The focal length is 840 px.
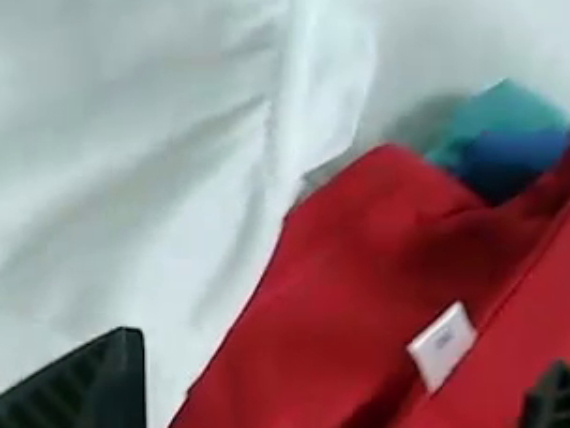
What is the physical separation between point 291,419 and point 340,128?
9.3 centimetres

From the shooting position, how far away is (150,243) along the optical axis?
0.780 ft

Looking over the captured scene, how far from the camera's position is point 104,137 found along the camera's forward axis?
236mm

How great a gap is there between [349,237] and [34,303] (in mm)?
90

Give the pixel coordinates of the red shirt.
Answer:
(510,408)

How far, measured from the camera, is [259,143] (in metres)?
0.246

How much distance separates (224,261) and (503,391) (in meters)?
0.076

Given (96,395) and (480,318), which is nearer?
(96,395)

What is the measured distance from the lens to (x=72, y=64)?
0.233m

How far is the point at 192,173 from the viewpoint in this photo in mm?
244

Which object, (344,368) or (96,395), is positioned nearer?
(96,395)

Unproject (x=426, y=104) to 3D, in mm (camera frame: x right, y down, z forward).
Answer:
(43, -34, 269)

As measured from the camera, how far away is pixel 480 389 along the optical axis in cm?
19.8

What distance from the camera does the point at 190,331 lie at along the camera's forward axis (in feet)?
0.724

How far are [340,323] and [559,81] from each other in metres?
0.126

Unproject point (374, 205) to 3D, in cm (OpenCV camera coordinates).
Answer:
(2.2, -0.2, 21.7)

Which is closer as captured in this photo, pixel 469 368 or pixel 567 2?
pixel 469 368

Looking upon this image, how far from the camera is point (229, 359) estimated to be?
0.689 ft
